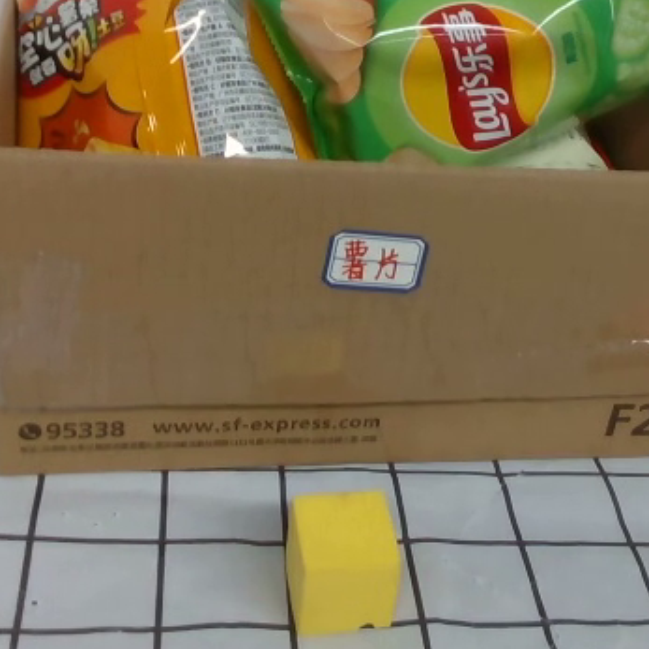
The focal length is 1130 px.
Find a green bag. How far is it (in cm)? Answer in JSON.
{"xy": [455, 51], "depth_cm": 44.8}
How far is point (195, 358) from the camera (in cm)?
43.1
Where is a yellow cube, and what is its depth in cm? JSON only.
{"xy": [343, 554], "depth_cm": 39.6}
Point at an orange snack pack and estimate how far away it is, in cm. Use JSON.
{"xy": [101, 83], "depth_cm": 44.2}
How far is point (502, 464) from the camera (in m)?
0.499
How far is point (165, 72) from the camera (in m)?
0.437
